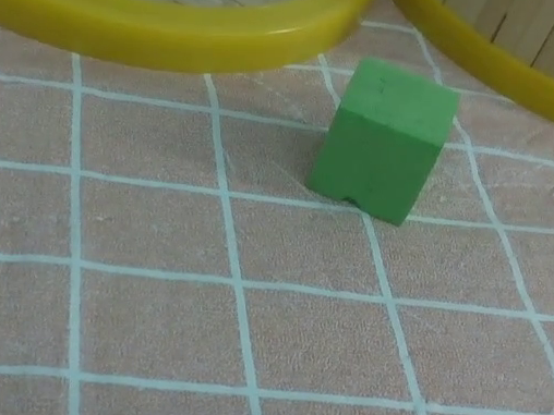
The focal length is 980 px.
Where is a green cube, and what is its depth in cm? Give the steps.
Position in the image: (390, 129)
Opposite edges: (356, 205), (413, 74)
Span in pixels = √((413 - 356)² + (205 - 74)²) = 143 px
Physical span ≈ 4.6 cm
Depth = focal length · physical span / span in pixels = 980 · 4.6 / 143 = 31.5 cm
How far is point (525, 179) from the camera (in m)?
0.359
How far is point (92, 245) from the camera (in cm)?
28.9
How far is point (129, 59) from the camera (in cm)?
35.2
